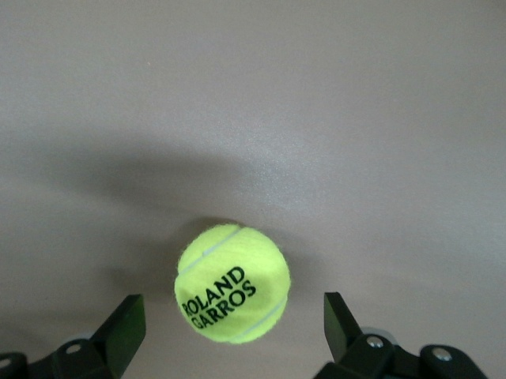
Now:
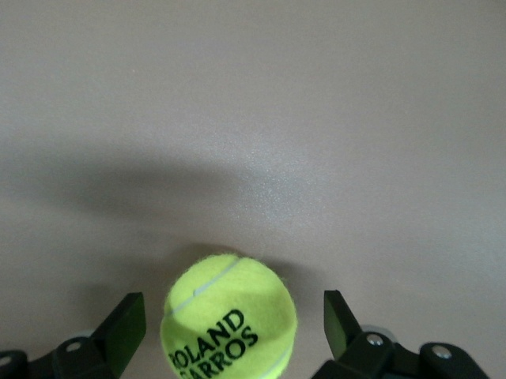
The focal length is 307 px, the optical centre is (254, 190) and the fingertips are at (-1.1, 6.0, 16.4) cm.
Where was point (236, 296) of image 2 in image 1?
[238, 256]
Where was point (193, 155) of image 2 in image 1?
[201, 139]
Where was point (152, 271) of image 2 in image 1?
[161, 249]
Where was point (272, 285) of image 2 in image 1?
[269, 249]
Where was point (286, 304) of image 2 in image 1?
[281, 265]
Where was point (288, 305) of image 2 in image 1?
[283, 267]
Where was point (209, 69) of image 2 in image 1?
[215, 62]
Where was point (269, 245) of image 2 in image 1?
[268, 219]
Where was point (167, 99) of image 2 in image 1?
[178, 89]
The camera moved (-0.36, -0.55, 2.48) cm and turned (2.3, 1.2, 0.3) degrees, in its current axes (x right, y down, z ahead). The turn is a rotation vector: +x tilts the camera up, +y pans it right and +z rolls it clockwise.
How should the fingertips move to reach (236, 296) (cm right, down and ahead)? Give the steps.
Same point in image 1: (238, 256)
Lens distortion: small
With the camera's turn undone = (238, 256) rotated by (-2.3, -1.2, -0.3) degrees = (232, 269)
Shift in y = 269 - 296 = -27 px
Pixels from centre = 269 - 190 = 79 px
Depth = (focal length × move down - pixels from centre × move ahead) / shift = (307 × (-0.55) - 79 × 2.48) / (-27) = (-168.85 - 195.92) / (-27) = -364.77 / (-27) = 13.5 cm
Right of the camera = (x - centre x) × depth / focal length = (236 - 254) × 13.5 / 307 = -0.8 cm
Down from the camera = (y - centre y) × depth / focal length = (296 - 190) × 13.5 / 307 = 4.7 cm
Offset = (right, down, depth) - fingertips = (-0.8, 4.7, 13.5) - (-1.1, 6.0, 16.4) = (0.3, -1.3, -2.9) cm
Is that point where the fingertips would close? maybe
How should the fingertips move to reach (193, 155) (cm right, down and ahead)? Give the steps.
Same point in image 1: (201, 139)
Lens distortion: small
With the camera's turn undone = (201, 139) rotated by (-2.3, -1.2, -0.3) degrees = (194, 152)
Shift in y = 152 - 155 = -3 px, too small to triangulate
Depth by eye ≈ 18.4 cm
Right of the camera = (x - centre x) × depth / focal length = (193 - 254) × 18.4 / 307 = -3.7 cm
Down from the camera = (y - centre y) × depth / focal length = (155 - 190) × 18.4 / 307 = -2.1 cm
Offset = (right, down, depth) - fingertips = (-3.7, -2.1, 18.4) - (-1.1, 6.0, 16.4) = (-2.6, -8.1, 2.0) cm
Is that point where the fingertips would close? no
